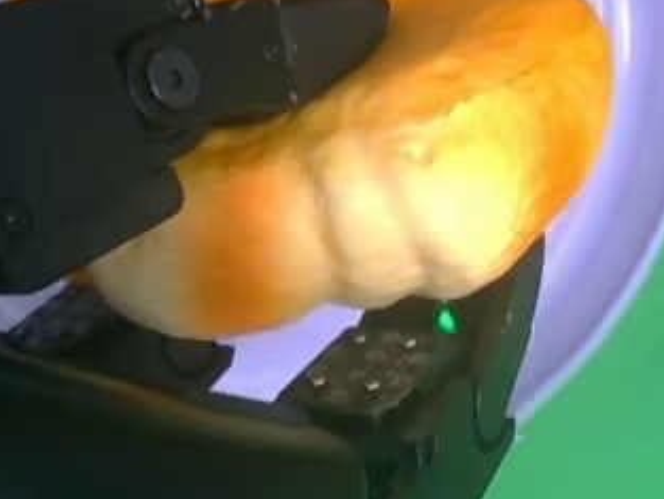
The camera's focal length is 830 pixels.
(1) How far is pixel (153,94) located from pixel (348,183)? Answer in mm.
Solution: I'd say 27 mm.
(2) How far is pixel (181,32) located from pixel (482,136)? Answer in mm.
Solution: I'd say 38 mm.
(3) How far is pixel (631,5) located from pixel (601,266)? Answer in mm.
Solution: I'd say 59 mm.
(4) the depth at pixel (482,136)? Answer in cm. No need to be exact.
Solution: I'd estimate 10 cm.
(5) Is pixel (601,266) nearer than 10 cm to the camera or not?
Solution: No
